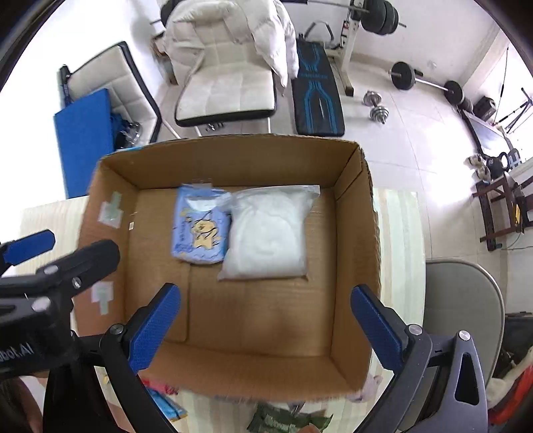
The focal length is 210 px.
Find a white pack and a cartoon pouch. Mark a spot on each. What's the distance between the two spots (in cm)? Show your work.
White pack: pixel (267, 236), depth ≈ 21.6 cm
Cartoon pouch: pixel (200, 229), depth ≈ 25.1 cm
Offset in the image plane ≈ 8.4 cm
Depth offset = 25.1 − 21.6 = 3.5 cm
Total distance = √(offset in the image plane² + depth offset²) = √(8.4² + 3.5²) = 9.1 cm
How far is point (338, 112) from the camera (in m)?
0.98
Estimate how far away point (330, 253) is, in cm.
26.3
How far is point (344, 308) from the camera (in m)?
0.21
